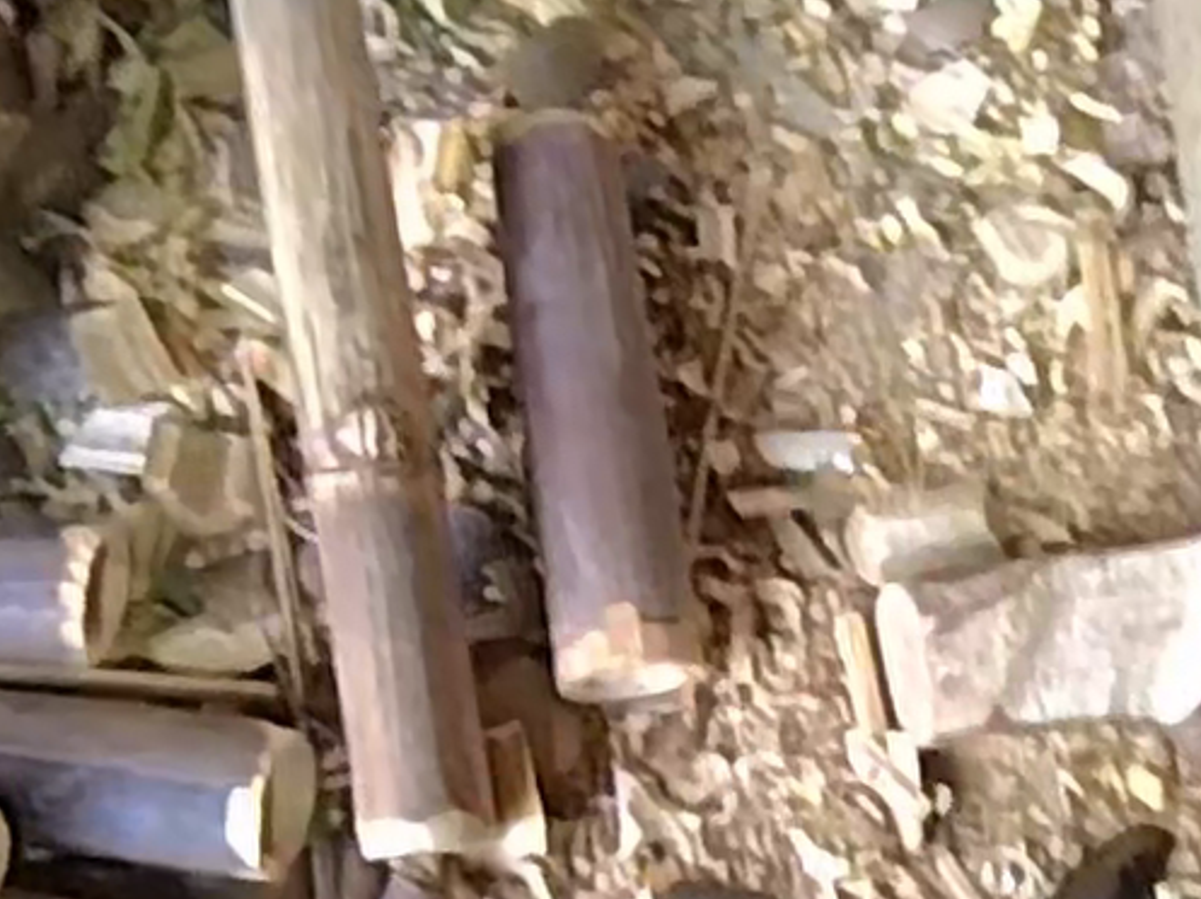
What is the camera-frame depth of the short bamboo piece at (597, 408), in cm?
74.0
